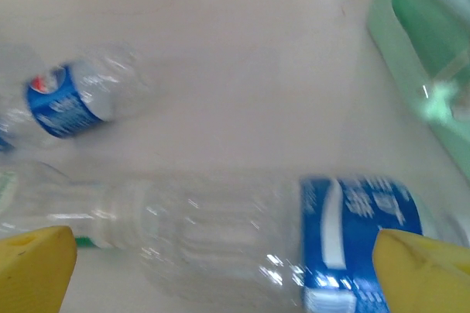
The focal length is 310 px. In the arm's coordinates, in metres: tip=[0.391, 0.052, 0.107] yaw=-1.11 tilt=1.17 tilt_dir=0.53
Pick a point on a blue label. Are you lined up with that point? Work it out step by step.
Blue label: pixel (358, 228)
Spot straight below the gripper: (242, 284)
Gap right in the image: about 0.048 m
Gap up in the image: about 0.014 m
Image right, in the arm's axes = (cos(yaw), sin(yaw)) = (cos(-1.11), sin(-1.11)) = (0.445, -0.896)
Image up, in the arm's axes = (-sin(yaw), cos(yaw)) = (0.896, 0.445)
Move = gap right * image right + gap up * image up = 0.048 * (0.445, -0.896) + 0.014 * (0.896, 0.445) = (0.034, -0.037) m
New position = tip + move = (0.391, 0.052) + (0.034, -0.037) = (0.425, 0.015) m
Length of the move = sqrt(0.034^2 + (-0.037)^2) = 0.050 m
Lined up (within 0.02 m)? 0.050 >= 0.02, so no
